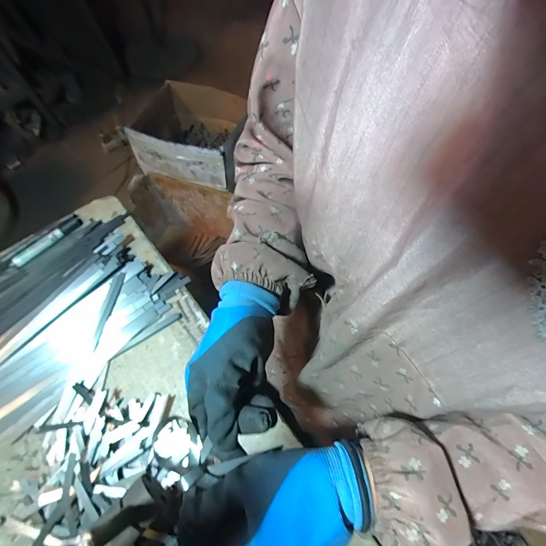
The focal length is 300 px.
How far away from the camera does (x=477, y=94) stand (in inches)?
5.76

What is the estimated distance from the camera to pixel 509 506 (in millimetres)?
212

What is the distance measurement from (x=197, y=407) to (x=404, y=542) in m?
0.179

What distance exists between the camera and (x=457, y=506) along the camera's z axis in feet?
0.657

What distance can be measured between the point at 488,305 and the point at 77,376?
0.520 meters

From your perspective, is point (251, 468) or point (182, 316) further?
point (182, 316)

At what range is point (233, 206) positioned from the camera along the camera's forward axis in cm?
35.8

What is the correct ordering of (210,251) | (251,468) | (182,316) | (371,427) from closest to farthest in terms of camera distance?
1. (251,468)
2. (371,427)
3. (182,316)
4. (210,251)

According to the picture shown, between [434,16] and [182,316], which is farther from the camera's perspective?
[182,316]

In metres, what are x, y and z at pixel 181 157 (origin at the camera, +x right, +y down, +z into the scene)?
(-0.285, -0.360, 0.930)

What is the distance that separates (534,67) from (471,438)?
23.6 cm

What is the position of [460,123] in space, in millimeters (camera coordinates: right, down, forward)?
(97, -77, 156)

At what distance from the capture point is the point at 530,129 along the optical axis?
0.415 feet

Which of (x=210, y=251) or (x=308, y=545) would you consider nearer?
(x=308, y=545)

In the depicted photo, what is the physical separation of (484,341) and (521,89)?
141mm

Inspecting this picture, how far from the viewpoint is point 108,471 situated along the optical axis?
37.5 cm

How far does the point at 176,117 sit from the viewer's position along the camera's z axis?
101.9cm

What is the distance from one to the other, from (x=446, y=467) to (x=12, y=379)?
0.542 m

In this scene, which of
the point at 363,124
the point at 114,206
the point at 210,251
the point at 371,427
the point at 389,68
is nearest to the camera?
the point at 389,68

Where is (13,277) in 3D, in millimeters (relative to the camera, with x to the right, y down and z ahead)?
(-439, 8, 504)

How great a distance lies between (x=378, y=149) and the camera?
0.201 meters

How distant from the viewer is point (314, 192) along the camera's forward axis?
0.268 m

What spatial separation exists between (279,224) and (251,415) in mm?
185
